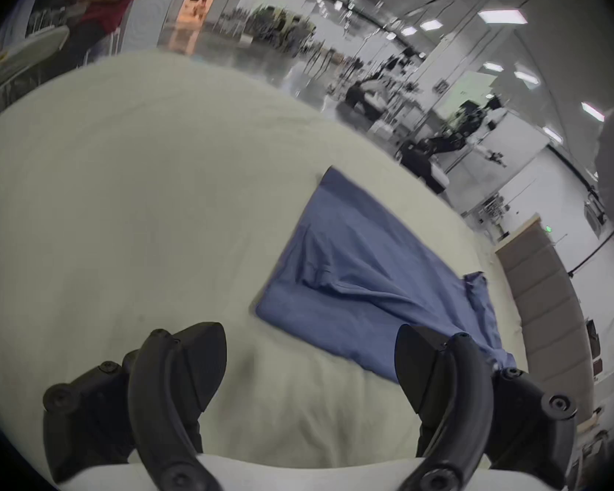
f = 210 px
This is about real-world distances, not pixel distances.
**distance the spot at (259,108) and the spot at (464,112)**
approx. 254.5cm

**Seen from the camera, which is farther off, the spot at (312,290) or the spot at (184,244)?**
the spot at (312,290)

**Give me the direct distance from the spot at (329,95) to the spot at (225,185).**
approx. 363.1cm

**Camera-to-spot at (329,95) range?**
approx. 288.4cm

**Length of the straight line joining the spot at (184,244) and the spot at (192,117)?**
approx. 23.5cm

